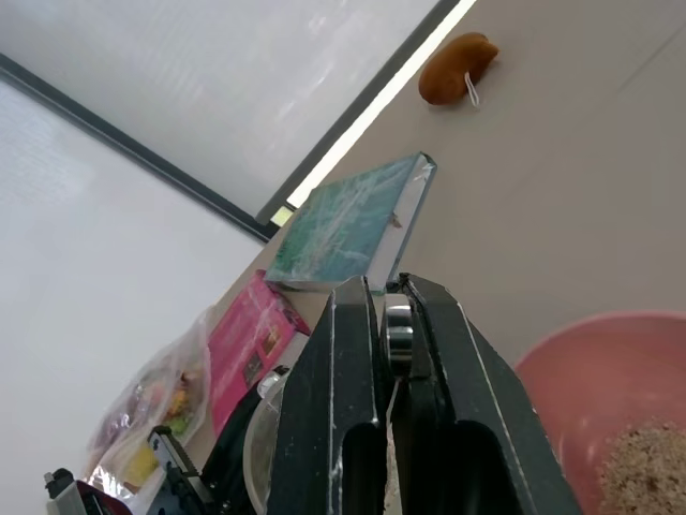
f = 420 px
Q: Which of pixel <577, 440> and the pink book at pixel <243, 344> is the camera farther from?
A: I think the pink book at pixel <243, 344>.
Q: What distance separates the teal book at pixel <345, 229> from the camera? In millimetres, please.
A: About 506 mm.
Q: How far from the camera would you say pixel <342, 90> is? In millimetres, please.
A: Roughly 813 mm from the viewpoint.
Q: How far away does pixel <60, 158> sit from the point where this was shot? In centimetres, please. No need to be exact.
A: About 84 cm from the camera.
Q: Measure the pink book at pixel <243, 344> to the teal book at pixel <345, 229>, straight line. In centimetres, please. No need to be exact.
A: That's roughly 21 cm.
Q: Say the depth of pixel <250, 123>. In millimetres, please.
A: Around 848 mm.
